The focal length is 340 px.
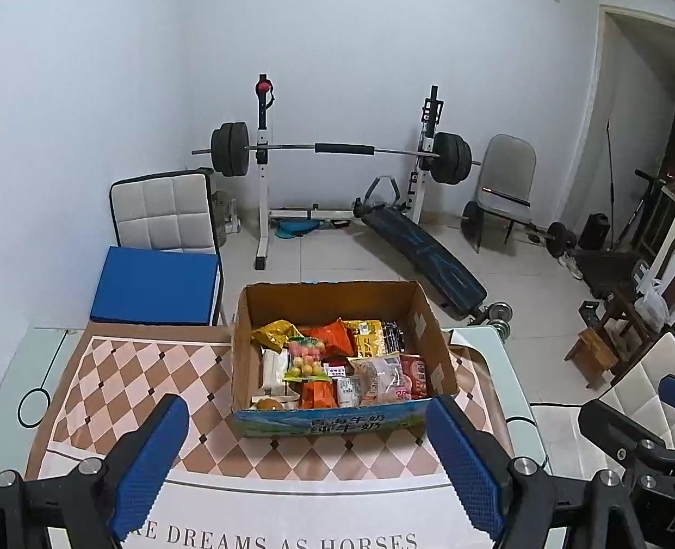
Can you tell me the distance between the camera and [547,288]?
2.127 m

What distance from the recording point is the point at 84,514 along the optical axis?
4.4cm

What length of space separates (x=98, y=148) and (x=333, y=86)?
4.799 feet

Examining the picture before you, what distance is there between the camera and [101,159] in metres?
0.917

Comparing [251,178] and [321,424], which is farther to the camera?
[251,178]

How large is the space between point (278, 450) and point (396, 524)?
22.3 centimetres

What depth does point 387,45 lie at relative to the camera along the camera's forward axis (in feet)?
5.622

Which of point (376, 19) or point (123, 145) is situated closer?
point (123, 145)

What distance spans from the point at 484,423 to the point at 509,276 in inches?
75.58

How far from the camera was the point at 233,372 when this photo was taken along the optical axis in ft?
1.498

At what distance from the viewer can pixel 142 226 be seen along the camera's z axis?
110.6 cm

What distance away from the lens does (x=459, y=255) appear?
230.5 centimetres

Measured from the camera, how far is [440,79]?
1861 mm

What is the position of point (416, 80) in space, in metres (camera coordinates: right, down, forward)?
(0.534, -1.265, 1.868)

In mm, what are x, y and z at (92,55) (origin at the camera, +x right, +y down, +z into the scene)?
(-776, -764, 703)

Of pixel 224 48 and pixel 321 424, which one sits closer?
pixel 321 424

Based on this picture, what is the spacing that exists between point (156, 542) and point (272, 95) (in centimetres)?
201.2

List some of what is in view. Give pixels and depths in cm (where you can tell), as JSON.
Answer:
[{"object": "counter", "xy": [4, 385]}, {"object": "checkered mat", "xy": [139, 375], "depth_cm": 54.3}]
